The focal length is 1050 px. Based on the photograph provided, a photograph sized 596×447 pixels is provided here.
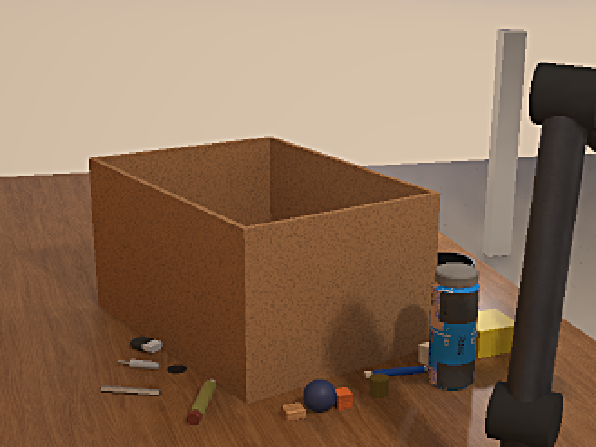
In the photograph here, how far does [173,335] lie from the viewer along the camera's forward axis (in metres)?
1.402

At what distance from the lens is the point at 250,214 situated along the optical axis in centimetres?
169.0

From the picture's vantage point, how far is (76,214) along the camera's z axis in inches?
80.10

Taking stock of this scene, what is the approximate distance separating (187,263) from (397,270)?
0.873 feet

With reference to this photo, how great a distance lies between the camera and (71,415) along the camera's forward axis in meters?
1.249

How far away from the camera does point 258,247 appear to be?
4.017 ft

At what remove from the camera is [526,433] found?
0.944m

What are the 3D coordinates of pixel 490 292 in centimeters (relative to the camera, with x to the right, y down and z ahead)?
(30.4, 10.9, 164.0)

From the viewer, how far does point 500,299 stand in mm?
1609

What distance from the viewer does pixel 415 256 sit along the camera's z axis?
1.373 metres

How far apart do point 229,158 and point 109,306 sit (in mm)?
288

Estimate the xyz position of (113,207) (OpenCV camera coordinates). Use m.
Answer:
(-0.248, -0.021, 1.483)

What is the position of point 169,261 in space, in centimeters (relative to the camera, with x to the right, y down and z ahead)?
(-16.2, 5.0, 137.3)

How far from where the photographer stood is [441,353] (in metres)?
1.283
